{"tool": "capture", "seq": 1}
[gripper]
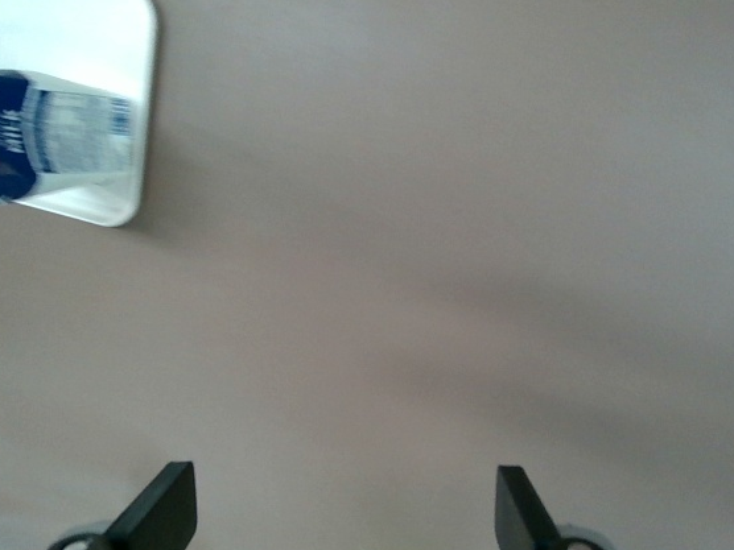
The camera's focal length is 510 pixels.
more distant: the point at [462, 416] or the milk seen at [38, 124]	The point at [462, 416]
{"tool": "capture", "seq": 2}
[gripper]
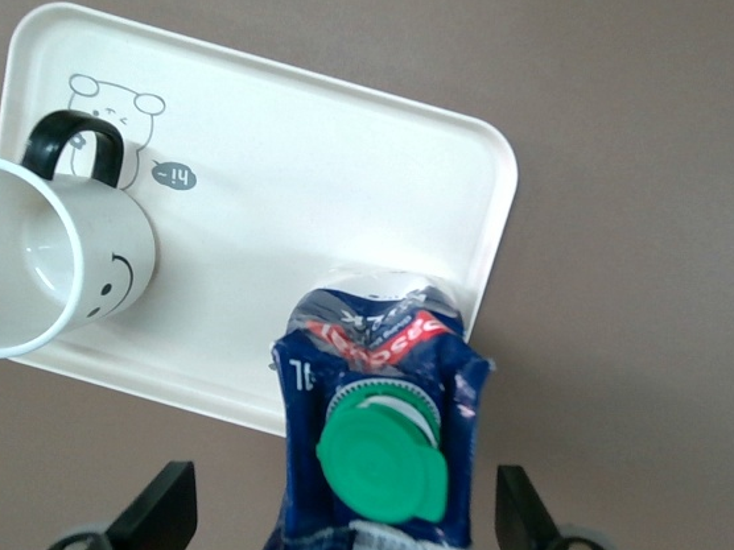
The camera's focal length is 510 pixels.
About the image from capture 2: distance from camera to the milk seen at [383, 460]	15.6 centimetres
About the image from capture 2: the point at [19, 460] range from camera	35.3 centimetres
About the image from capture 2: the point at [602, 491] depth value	33.0 centimetres
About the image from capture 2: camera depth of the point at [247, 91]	31.3 centimetres
